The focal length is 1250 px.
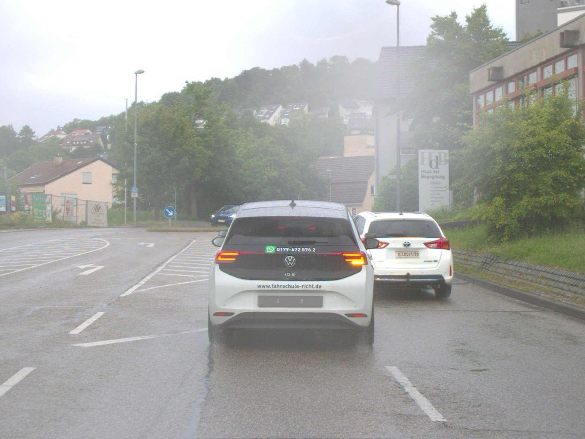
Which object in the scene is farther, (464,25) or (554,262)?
(464,25)

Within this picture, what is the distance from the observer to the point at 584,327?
16.0 m

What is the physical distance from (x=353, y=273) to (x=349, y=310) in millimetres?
365

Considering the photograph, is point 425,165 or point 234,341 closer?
point 234,341

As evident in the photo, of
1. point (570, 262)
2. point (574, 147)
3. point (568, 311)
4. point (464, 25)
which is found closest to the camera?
point (568, 311)

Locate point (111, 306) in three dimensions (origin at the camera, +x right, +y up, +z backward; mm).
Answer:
(-2662, -1268, -18379)

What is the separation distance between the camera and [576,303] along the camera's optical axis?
18.5 m

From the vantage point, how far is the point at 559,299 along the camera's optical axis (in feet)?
63.0

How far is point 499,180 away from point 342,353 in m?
16.4

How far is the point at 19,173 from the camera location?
227ft

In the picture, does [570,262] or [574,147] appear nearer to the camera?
[570,262]

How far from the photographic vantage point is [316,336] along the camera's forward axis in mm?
12441

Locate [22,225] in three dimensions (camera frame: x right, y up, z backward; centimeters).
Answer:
(-1450, -32, -6705)

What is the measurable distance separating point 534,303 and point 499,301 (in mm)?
569

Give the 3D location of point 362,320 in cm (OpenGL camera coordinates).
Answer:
(69, -99, -1238)

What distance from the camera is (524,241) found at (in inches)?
1083

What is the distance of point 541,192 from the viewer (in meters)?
27.9

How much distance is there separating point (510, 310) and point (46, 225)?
5184 cm

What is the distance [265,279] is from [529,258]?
505 inches

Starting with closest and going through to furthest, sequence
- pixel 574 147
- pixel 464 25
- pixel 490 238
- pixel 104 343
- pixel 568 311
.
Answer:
pixel 104 343
pixel 568 311
pixel 574 147
pixel 490 238
pixel 464 25

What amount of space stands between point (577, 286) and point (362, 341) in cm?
832

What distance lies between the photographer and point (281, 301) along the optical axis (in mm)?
12353

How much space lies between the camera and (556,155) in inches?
1072
